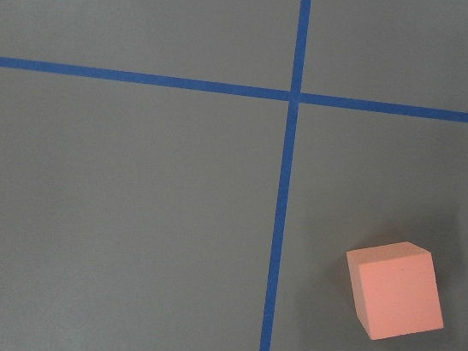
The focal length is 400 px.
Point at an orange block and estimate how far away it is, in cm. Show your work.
Location: (394, 288)
Edges: (387, 245), (402, 335)
Size in the image = sqrt((402 - 387)**2 + (335 - 245)**2) = 91 px
True size ~ 7.7 cm
Distance = focal length * true size / size in the image = 400 * 7.7 / 91 = 33.8 cm
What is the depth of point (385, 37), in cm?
38.5
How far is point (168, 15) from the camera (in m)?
0.387
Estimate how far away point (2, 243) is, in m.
0.382
